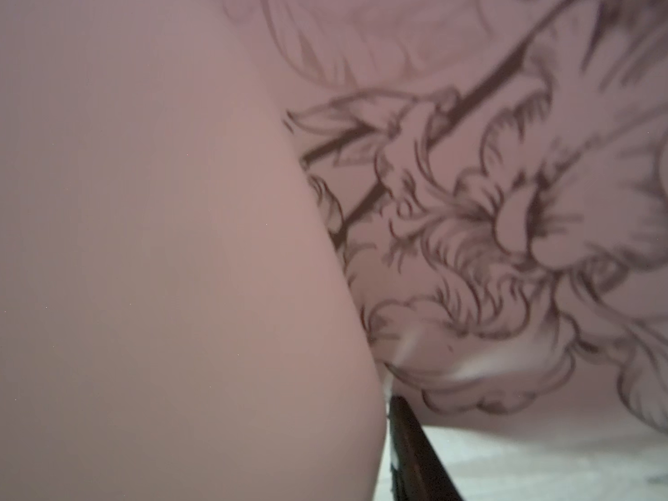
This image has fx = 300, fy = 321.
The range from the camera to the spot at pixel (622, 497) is 0.071 metres.
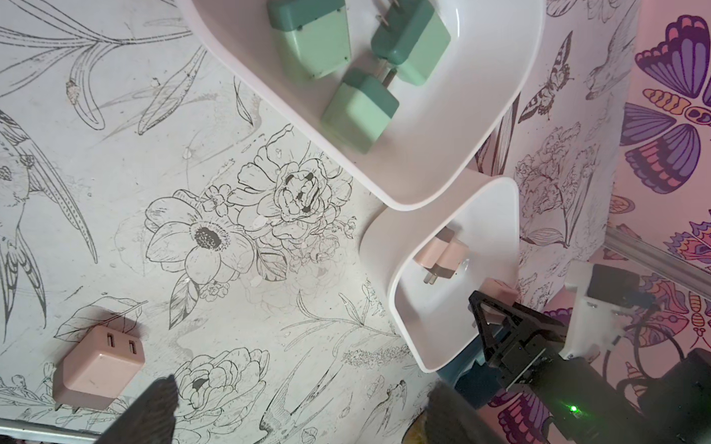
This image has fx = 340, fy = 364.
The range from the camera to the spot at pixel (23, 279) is 0.179 metres.
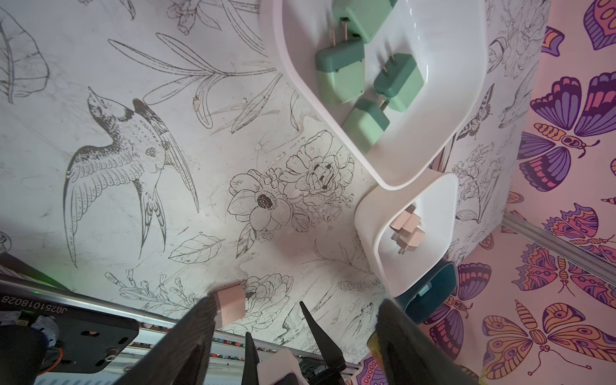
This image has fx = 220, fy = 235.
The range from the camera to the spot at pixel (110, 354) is 0.232 metres.
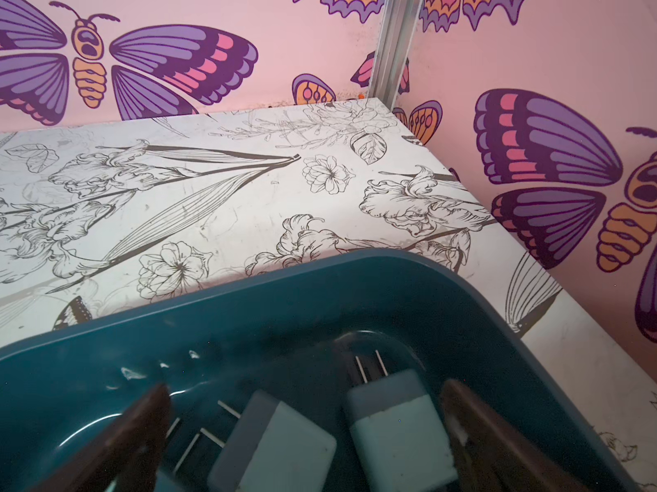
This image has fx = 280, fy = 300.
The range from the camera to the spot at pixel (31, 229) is 0.221 metres.
